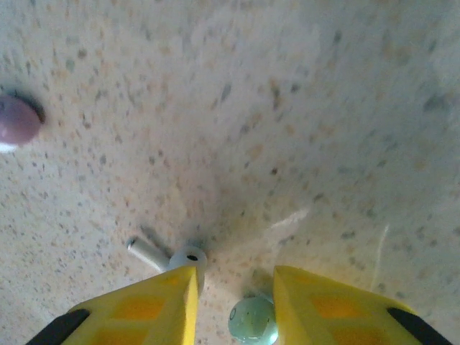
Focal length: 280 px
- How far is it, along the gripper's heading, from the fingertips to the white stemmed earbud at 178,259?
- 0.6 cm forward.
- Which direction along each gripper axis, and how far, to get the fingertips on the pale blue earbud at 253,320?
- Looks like 0.6 cm right, 1.4 cm down and 0.5 cm back.
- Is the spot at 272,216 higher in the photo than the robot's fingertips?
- Yes.
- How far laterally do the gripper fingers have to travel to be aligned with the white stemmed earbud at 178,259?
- Approximately 1.9 cm left.
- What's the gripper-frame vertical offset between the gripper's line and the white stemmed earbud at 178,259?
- About 0.3 cm up.
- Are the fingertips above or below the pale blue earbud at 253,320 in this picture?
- The fingertips appear above the pale blue earbud at 253,320 in the picture.
